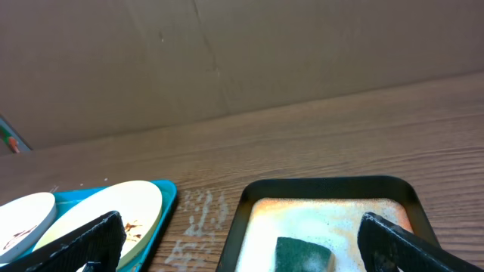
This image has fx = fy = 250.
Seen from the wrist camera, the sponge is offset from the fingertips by 2 inches to the right.
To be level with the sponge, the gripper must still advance 3 inches.
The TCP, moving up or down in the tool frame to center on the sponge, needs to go 5 inches down.
